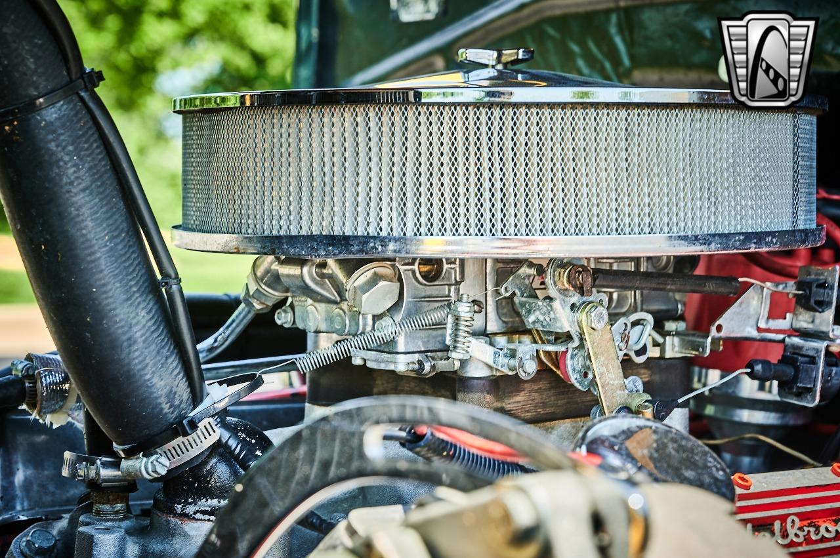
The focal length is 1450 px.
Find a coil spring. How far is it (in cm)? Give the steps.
Position in the image: (372, 338)
Endpoints: (298, 366), (451, 305)
Size in the image = sqrt((451 - 298)^2 + (366 - 305)^2) = 165 px
Real size ≈ 9.6 cm
Distance = focal length * real size / size in the image = 1450 * 9.6 / 165 = 84.4 cm
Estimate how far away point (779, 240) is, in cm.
83.9
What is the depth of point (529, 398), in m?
0.896
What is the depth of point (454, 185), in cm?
77.9
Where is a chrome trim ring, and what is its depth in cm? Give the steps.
Position in the image: (474, 96)
Endpoints: (172, 107), (822, 101)
Size in the image = sqrt((822 - 172)^2 + (107 - 101)^2) = 650 px
Real size ≈ 34.5 cm
Distance = focal length * real size / size in the image = 1450 * 34.5 / 650 = 77.0 cm
